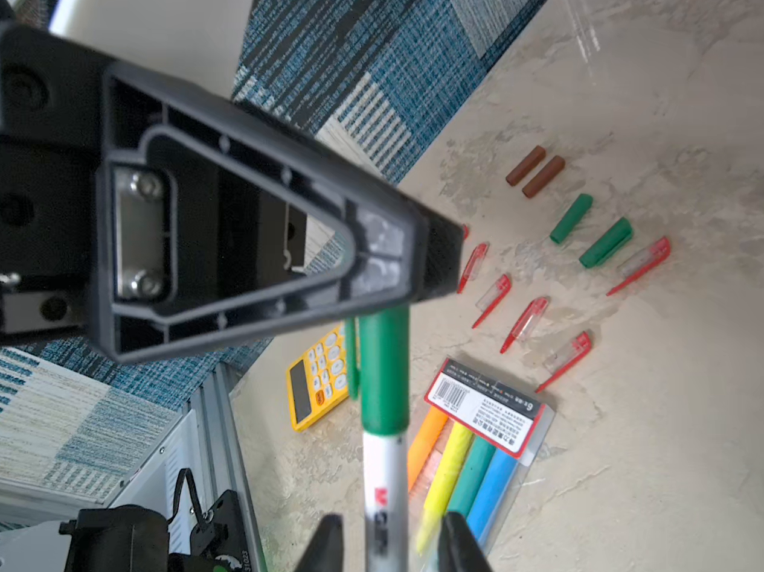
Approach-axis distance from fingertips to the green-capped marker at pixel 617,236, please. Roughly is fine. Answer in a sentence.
To be level with the green-capped marker at pixel 617,236, the gripper must still advance 228mm.
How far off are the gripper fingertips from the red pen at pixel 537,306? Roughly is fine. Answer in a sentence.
From the end effector fingertips to the red pen at pixel 537,306 it is 259mm.
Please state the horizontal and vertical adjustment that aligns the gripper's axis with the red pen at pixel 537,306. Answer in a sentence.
The sideways and vertical offset from the gripper's axis to the red pen at pixel 537,306 is 118mm right and 57mm down.
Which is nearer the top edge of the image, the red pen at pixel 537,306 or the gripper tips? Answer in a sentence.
The red pen at pixel 537,306 is closer to the top edge than the gripper tips.
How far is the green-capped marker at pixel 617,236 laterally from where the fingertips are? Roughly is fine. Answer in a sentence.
The left/right displacement of the green-capped marker at pixel 617,236 relative to the tool tip is 170mm right.
